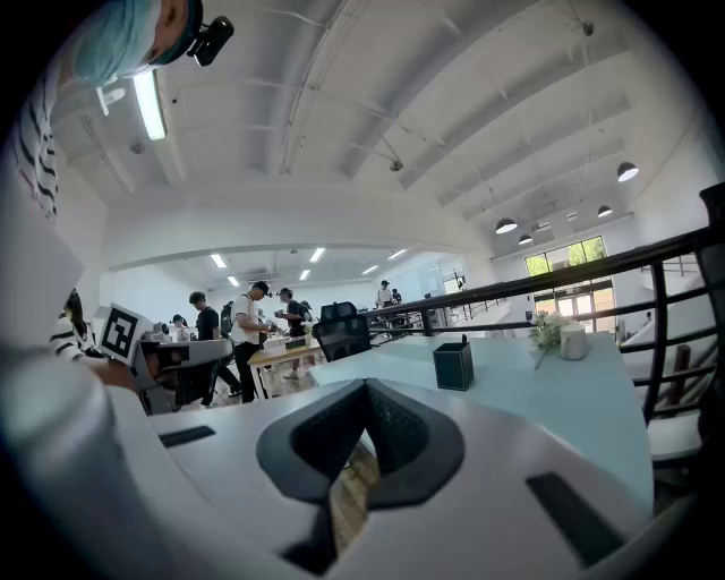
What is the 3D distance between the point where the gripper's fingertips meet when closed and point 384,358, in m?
0.924

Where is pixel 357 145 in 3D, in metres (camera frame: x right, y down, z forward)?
(-0.093, -2.000, 1.893)

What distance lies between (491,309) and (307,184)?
269.17 inches

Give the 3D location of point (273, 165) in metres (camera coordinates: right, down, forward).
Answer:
(-1.528, -2.144, 2.292)

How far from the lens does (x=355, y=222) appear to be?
3.196m

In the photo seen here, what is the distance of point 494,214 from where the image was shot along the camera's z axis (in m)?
4.876

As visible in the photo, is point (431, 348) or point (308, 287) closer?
point (431, 348)

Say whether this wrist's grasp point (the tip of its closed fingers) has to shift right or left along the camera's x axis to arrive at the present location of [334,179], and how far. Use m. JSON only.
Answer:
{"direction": "left", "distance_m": 0.580}

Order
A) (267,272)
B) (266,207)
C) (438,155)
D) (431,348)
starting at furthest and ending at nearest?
1. (267,272)
2. (438,155)
3. (266,207)
4. (431,348)

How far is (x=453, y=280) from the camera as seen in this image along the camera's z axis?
549.9 centimetres

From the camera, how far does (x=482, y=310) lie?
17.131 feet

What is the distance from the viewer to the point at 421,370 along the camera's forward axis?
67.9 centimetres

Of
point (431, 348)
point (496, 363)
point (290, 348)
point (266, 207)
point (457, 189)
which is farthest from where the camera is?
point (457, 189)

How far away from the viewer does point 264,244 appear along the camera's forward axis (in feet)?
7.635

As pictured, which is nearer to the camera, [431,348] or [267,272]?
[431,348]

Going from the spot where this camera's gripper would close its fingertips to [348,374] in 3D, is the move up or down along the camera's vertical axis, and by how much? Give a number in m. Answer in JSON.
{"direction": "down", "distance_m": 0.352}

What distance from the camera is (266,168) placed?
2.335m

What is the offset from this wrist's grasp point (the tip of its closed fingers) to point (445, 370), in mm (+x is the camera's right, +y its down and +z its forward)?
(253, 183, 357)

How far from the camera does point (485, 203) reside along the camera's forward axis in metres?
4.500

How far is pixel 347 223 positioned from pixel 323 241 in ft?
2.146

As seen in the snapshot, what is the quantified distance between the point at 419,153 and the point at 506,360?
4037 millimetres

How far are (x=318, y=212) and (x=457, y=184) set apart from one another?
3941 mm

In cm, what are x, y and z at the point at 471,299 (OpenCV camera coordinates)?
(66.6, 4.1, 95.8)

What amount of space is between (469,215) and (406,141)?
150.24 inches

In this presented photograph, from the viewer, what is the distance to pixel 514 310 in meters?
6.151

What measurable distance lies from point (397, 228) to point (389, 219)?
27.4cm

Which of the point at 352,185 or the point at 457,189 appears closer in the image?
the point at 352,185
